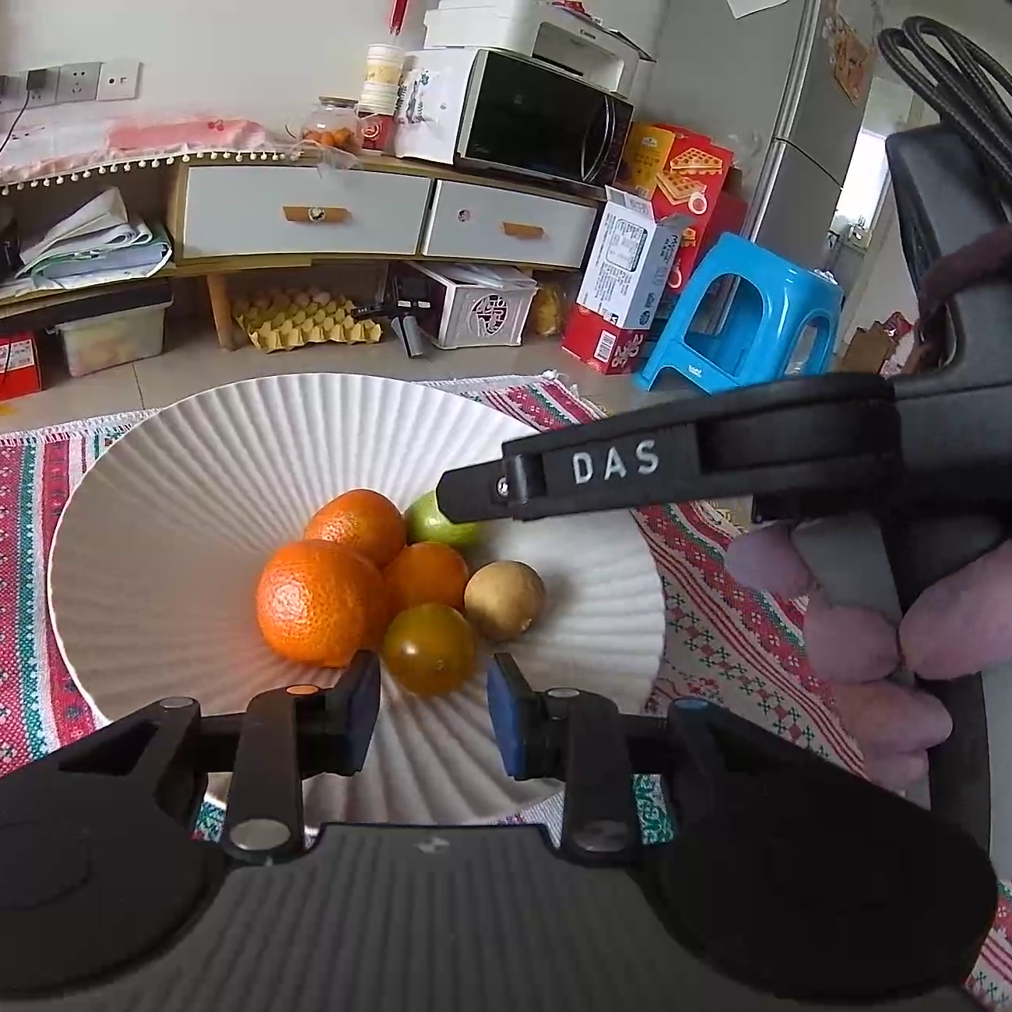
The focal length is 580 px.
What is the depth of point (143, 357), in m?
0.984
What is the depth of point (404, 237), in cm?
105.2
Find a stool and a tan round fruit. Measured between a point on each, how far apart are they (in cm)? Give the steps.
Stool: pixel (781, 296), depth ≈ 100.0 cm
Tan round fruit: pixel (504, 599), depth ≈ 18.7 cm
Gap across the image ≈ 89.0 cm
Depth gap = 100.0 - 18.7 = 81.3 cm
Total distance = sqrt(gap across the image^2 + depth gap^2) = sqrt(89.0^2 + 81.3^2) = 120.5 cm
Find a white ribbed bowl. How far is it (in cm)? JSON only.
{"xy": [166, 535], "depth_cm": 19.5}
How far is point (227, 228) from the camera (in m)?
0.863
